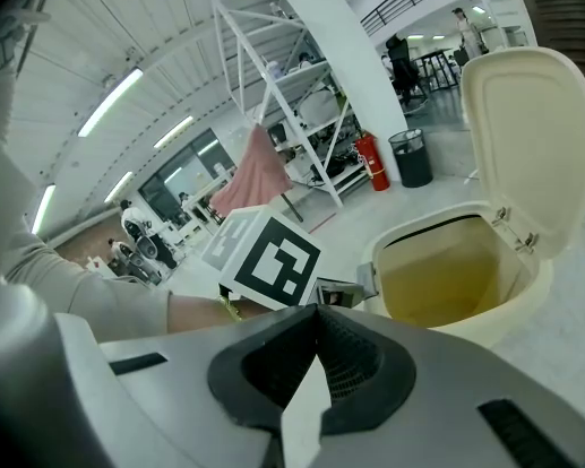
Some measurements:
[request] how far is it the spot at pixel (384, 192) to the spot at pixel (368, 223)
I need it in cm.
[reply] Estimated: 32.4 centimeters.
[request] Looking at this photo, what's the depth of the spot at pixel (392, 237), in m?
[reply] Somewhere near 0.291 meters.
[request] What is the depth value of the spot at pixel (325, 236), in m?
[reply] The spot at pixel (325, 236) sits about 1.107 meters away.
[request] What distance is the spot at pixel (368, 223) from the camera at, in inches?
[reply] I'd say 37.3 inches.
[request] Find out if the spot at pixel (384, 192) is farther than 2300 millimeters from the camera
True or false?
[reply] False
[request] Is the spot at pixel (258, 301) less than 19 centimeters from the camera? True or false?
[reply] True
